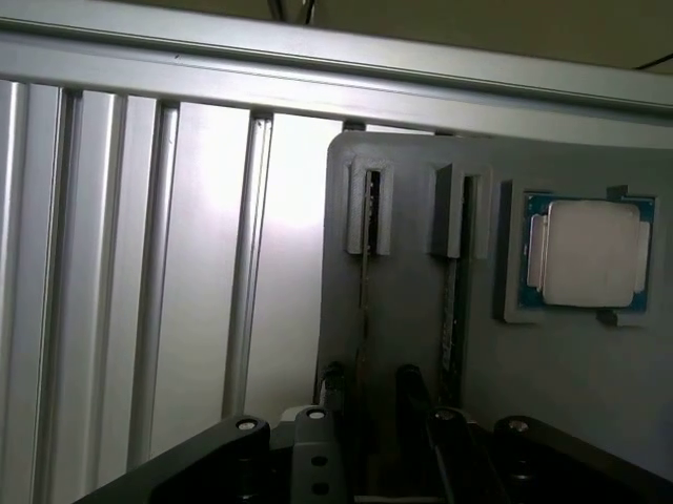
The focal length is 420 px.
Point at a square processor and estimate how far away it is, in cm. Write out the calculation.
Pixel: (585, 257)
Endpoints: (523, 249), (649, 254)
Apparent size = √((649 − 523)² + (254 − 249)²) = 126 px
Real size ≈ 5.1 cm
Depth = focal length × real size ÷ apparent size = 420 × 5.1 ÷ 126 = 17.0 cm
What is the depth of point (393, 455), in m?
0.17
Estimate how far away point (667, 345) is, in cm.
17.8
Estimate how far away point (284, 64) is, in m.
0.18
